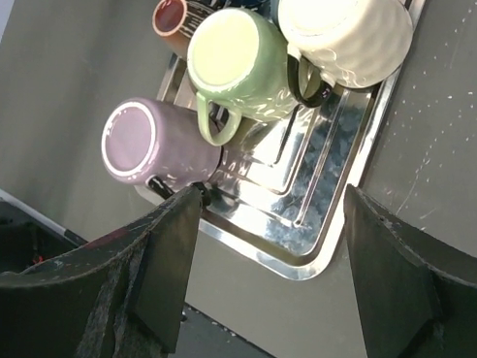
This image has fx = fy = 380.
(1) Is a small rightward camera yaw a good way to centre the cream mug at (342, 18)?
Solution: yes
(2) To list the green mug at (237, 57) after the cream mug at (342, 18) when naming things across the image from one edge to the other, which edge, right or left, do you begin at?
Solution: right
